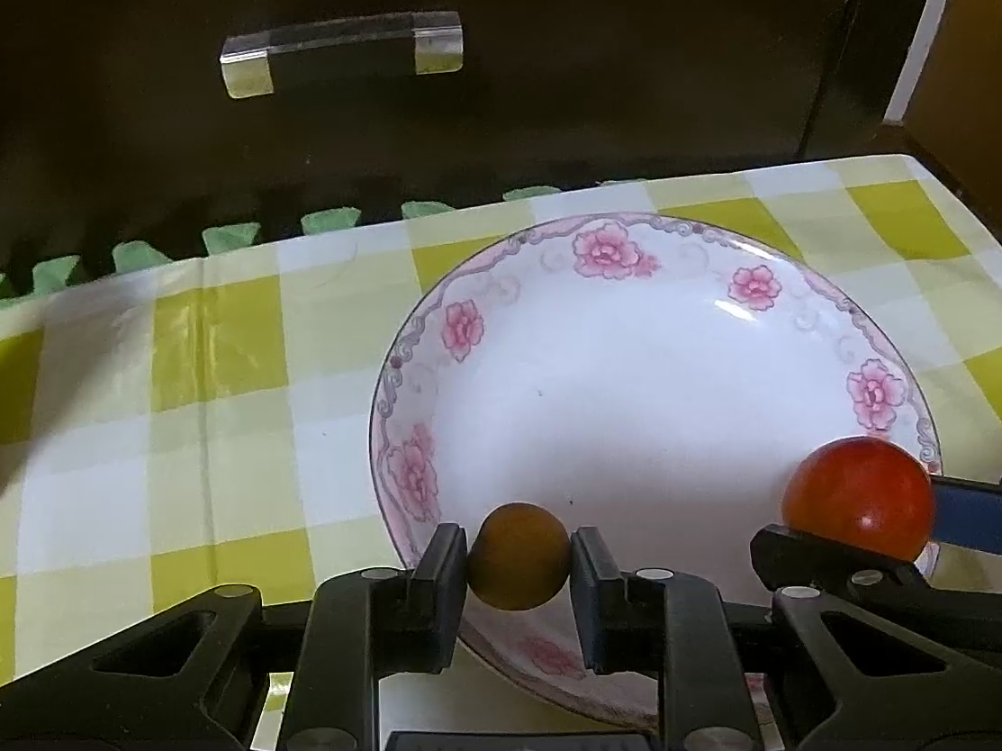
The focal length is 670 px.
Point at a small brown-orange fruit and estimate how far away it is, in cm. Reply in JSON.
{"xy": [519, 568], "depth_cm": 14.0}
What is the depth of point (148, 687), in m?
0.064
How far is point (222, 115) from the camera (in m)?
0.233
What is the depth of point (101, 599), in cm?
17.6
